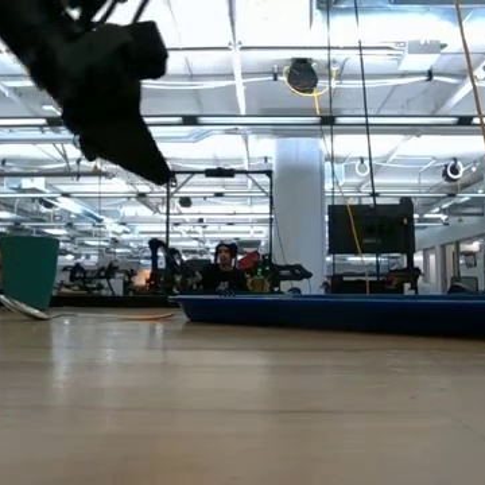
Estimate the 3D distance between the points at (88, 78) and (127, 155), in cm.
6.4
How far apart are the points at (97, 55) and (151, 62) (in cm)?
10.8
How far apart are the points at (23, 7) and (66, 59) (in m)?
0.112
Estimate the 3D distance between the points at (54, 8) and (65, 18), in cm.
1.0
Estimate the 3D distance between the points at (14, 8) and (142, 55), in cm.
10.3
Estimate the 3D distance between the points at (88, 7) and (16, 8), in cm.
5.7
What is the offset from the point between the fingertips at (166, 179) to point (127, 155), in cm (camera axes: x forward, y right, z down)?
-2.7, -2.7, -1.6
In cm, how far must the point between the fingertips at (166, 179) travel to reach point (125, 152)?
4.3
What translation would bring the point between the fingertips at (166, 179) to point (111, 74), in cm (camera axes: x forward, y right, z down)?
-4.2, -3.5, -7.7
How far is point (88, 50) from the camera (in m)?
0.296
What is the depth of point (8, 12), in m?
0.353
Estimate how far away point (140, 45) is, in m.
0.378
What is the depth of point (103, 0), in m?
0.388
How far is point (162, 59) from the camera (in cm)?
40.0
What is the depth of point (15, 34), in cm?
35.7
